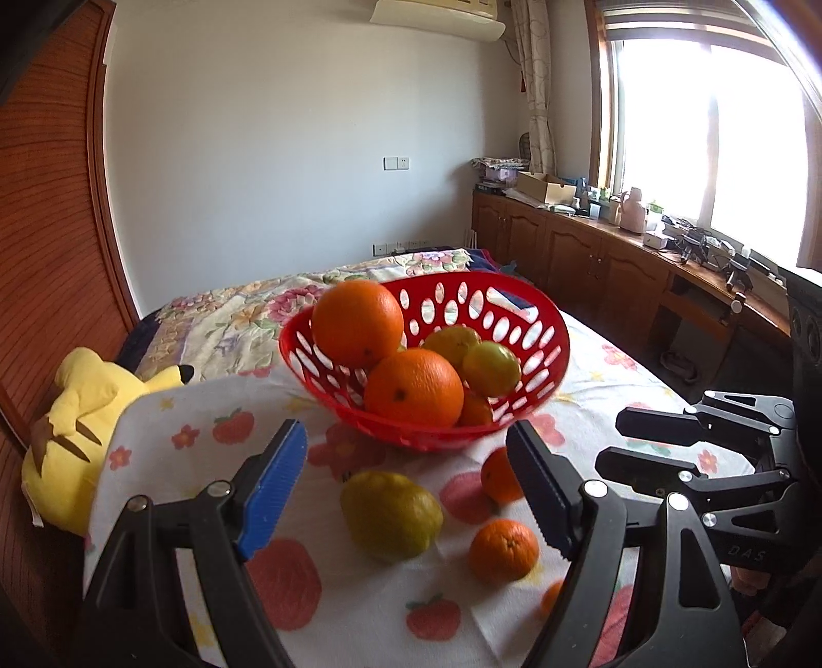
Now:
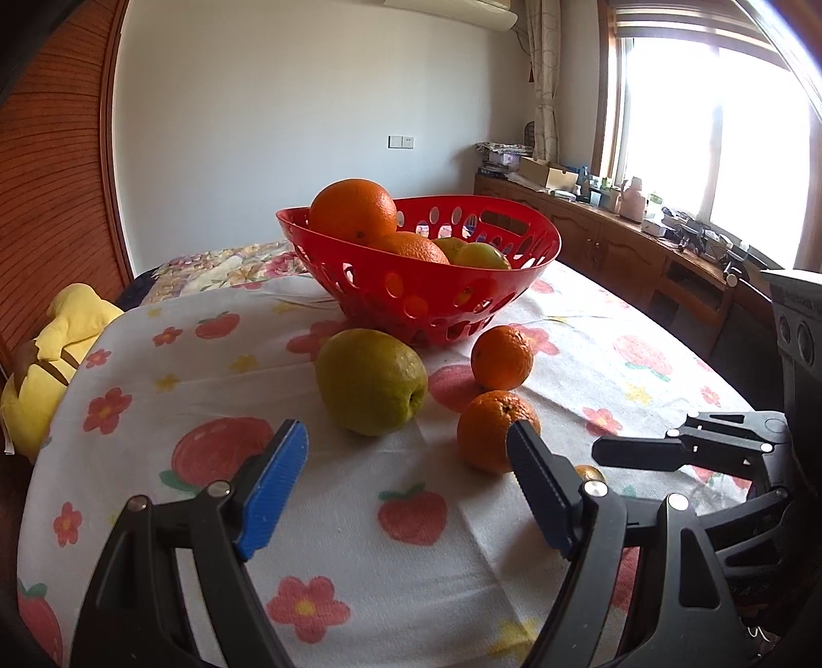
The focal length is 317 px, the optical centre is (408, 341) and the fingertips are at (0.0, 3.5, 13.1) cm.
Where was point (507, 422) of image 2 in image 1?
[510, 558]
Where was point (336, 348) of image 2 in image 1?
[360, 495]
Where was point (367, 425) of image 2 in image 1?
[392, 556]
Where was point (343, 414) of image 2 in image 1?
[371, 548]
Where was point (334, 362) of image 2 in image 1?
[360, 509]
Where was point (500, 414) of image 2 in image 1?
[504, 551]
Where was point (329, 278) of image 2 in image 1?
[339, 401]
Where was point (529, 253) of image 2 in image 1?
[537, 344]
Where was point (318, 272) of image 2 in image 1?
[327, 396]
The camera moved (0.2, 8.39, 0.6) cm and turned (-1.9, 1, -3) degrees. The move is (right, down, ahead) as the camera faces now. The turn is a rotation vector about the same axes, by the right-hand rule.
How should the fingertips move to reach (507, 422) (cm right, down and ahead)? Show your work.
In image 1: (510, 558)
Lens distortion: too large to triangulate
Depth ~ 14.6 cm
Right of the camera ~ 4.9 cm
Down from the camera ~ 4.0 cm
Offset = (right, down, depth) - fingertips = (4.9, 4.0, 14.6) - (0.0, 3.5, 13.1) = (4.9, 0.5, 1.5) cm
Between the fingers? maybe
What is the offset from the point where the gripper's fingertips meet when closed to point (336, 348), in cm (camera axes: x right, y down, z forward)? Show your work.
In image 1: (360, 495)
Lens distortion: too large to triangulate
Depth ~ 17.0 cm
Right of the camera = (x - centre x) * depth / focal length = (336 - 408) * 17.0 / 317 = -3.9 cm
Down from the camera = (y - centre y) * depth / focal length = (348 - 341) * 17.0 / 317 = 0.4 cm
Offset = (right, down, depth) - fingertips = (-3.9, 0.4, 17.0) - (0.0, 3.5, 13.1) = (-3.9, -3.1, 3.9) cm
Between the fingers? no
